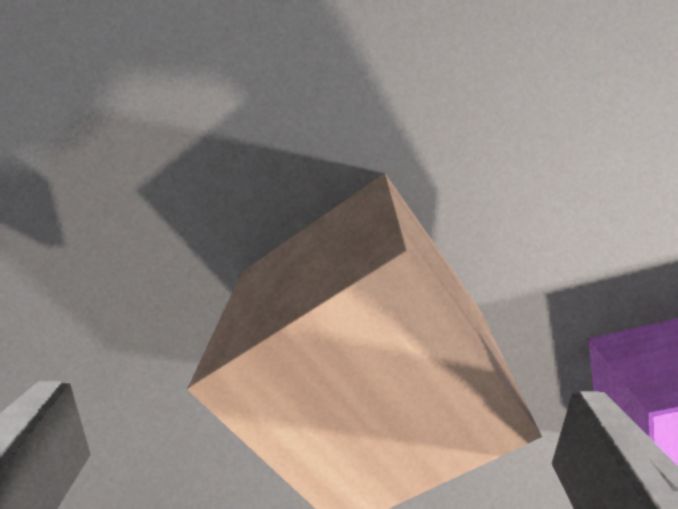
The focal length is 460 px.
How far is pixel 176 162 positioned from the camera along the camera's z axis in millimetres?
109

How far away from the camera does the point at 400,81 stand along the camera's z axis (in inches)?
3.96

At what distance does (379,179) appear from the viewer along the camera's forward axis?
10.8 centimetres

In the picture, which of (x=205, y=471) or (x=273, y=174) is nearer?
(x=273, y=174)

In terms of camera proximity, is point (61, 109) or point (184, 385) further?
point (184, 385)

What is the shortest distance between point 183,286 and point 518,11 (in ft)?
0.332

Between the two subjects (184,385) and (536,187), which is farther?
(184,385)

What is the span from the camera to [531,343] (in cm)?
12.8

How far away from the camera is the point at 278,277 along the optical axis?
9.7 cm

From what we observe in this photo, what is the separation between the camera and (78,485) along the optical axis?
0.155 meters

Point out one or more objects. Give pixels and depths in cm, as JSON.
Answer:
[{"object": "cube", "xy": [362, 362], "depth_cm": 7.7}]

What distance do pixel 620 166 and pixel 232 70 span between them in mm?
91

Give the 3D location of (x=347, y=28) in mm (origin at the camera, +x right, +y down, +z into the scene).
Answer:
(2, -47, 96)

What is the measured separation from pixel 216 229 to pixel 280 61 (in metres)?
0.043

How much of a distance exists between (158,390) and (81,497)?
2.28 inches

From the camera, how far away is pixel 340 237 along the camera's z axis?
9.2 centimetres

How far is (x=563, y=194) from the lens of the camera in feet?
0.362

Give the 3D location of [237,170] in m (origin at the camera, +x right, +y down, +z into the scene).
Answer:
(-0.024, -0.020, 0.109)
